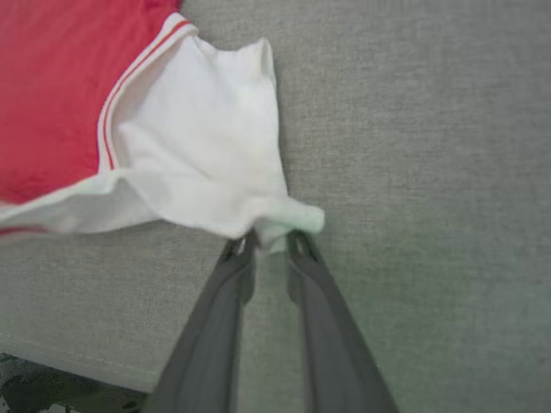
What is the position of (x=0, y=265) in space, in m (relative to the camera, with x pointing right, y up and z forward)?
(-0.170, -0.037, 0.162)

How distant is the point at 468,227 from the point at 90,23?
0.217 meters

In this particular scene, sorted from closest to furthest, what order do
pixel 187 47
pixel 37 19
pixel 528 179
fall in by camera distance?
pixel 528 179, pixel 187 47, pixel 37 19

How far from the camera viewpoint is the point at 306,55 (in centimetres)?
12.8

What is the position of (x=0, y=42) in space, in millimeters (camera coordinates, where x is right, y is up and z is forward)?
(-176, 105, 162)

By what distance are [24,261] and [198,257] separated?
11.4 cm

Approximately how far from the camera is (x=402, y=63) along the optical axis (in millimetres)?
119

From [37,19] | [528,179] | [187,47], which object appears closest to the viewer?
[528,179]

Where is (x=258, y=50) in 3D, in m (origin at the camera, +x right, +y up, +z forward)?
(-0.008, 0.073, 0.128)

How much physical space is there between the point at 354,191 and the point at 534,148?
71mm

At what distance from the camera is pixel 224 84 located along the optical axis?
130 mm

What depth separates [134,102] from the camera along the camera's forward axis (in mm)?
136

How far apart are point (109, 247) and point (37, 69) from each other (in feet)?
0.380

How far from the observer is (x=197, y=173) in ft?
0.416

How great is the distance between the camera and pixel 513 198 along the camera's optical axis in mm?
111

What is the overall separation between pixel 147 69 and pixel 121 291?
11.6 cm

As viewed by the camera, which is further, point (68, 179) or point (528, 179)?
point (68, 179)

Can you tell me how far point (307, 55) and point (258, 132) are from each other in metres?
0.042

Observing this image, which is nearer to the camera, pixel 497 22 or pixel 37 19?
pixel 497 22

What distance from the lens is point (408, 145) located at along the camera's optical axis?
0.119 meters

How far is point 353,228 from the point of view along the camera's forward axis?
4.82 inches

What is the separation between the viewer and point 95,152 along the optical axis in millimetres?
145

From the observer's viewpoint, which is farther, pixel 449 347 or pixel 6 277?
pixel 6 277
